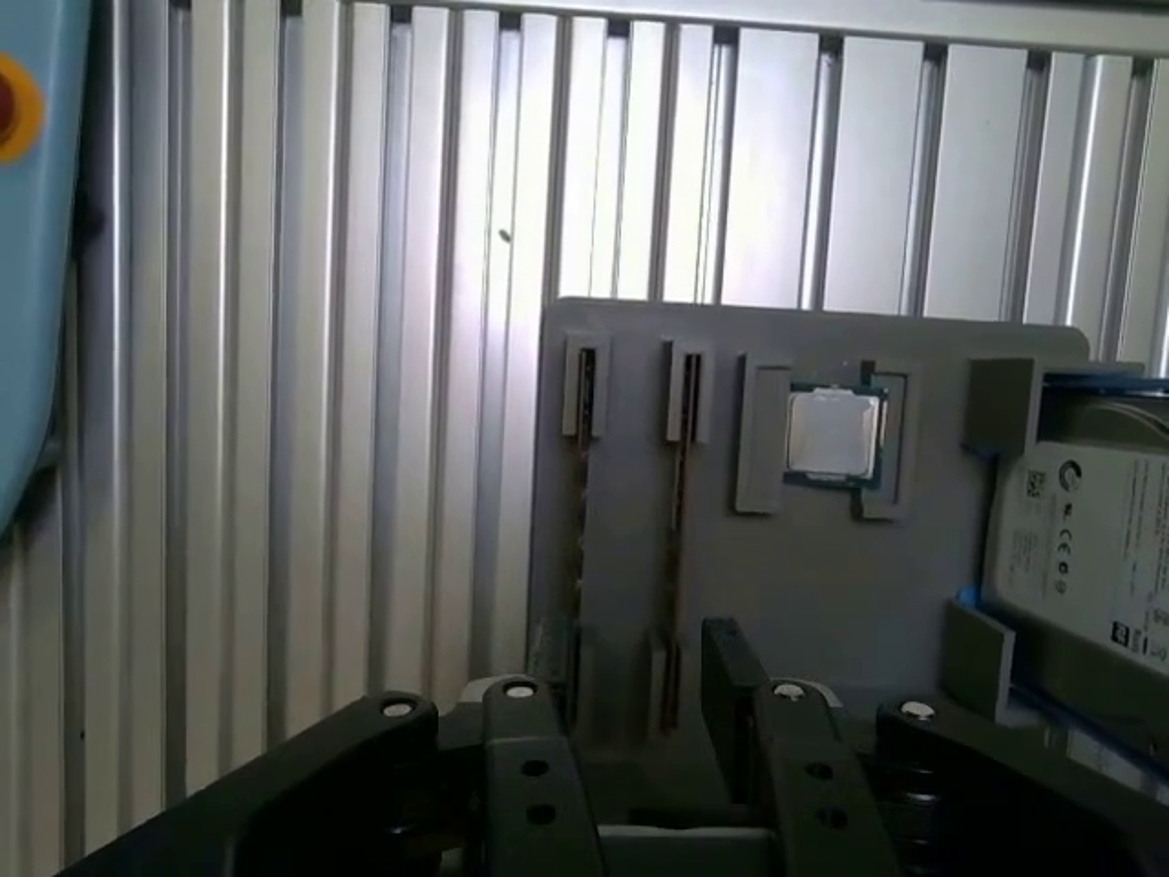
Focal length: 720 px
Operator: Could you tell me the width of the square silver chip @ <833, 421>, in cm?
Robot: 3 cm
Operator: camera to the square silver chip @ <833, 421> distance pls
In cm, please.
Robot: 26 cm
